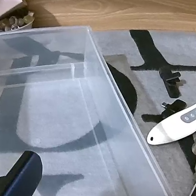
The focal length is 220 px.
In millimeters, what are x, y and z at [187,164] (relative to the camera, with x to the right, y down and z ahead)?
(91, 70, 208)

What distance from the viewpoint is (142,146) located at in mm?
137

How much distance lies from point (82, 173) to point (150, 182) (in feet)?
0.29

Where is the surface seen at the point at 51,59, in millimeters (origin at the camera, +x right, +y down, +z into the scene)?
(-65, -53, 301)

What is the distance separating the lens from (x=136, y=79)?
32.5 centimetres

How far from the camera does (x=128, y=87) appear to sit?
0.31m

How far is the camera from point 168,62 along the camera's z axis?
1.200 feet

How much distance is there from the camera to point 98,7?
0.46m

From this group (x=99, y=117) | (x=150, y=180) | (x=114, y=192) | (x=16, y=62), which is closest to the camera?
(x=150, y=180)

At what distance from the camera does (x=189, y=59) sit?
379 millimetres

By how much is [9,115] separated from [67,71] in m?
0.11

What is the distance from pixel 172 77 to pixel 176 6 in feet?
0.92

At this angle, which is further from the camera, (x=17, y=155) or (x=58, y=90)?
(x=58, y=90)

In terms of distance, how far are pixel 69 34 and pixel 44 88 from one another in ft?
0.26

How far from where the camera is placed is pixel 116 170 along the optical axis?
20.3 cm

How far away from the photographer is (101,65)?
8.38 inches

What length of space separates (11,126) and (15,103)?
0.128 feet

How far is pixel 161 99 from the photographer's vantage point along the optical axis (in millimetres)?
290

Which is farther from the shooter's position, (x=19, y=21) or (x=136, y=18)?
(x=136, y=18)

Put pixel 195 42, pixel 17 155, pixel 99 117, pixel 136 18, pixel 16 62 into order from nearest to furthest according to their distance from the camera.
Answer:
pixel 17 155 < pixel 99 117 < pixel 16 62 < pixel 195 42 < pixel 136 18

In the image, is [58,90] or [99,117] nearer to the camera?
[99,117]

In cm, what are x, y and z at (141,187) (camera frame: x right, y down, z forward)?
(3.0, 6.5, 14.8)

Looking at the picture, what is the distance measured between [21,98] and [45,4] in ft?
0.84
